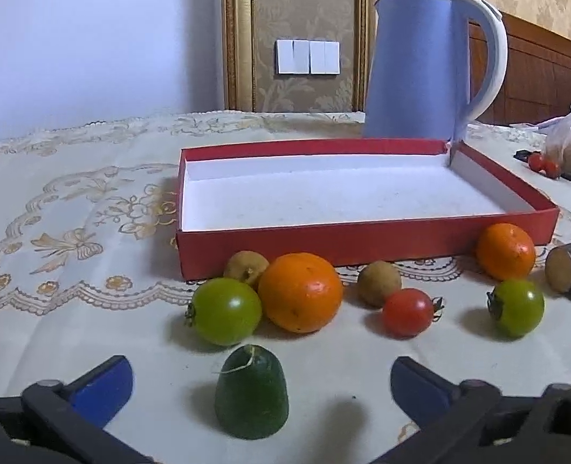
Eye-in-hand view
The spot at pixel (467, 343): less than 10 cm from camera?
nope

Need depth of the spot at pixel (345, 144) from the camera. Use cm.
42.5 cm

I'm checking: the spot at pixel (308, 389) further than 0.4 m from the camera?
nope

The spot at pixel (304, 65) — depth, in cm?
96.5 cm

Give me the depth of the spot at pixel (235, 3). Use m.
0.833 m

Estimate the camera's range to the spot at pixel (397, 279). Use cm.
22.5 cm

